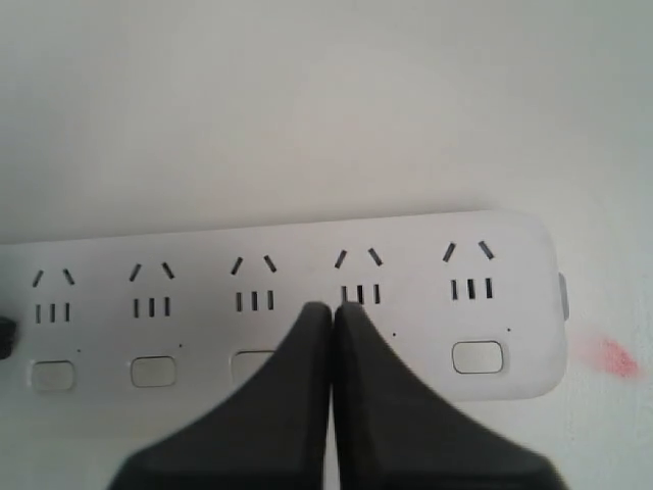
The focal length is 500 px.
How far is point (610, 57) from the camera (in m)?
0.221
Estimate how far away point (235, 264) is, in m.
0.205
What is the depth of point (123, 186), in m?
0.237
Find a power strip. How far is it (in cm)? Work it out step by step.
Pixel: (148, 322)
Edges: (19, 322), (564, 302)
Span in pixels = √((564 - 19)² + (322 - 302)²) = 545 px
Actual span ≈ 21.6 cm
Distance = focal length × actual span / span in pixels = 500 × 21.6 / 545 = 19.8 cm
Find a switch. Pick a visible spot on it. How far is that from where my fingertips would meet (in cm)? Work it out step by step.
Where the fingertips would meet: pixel (332, 365), depth ≈ 12.0 cm
Switch: pixel (474, 357), depth ≈ 18.8 cm
Ahead = object depth - fingertip depth = 18.8 - 12.0 = 6.8 cm
Right of the fingertips ≈ 5.4 cm
Down from the fingertips ≈ 1.6 cm
Straight-line distance = √(ahead² + right² + down²) = √(6.8² + 5.4² + 1.6²) = 8.8 cm
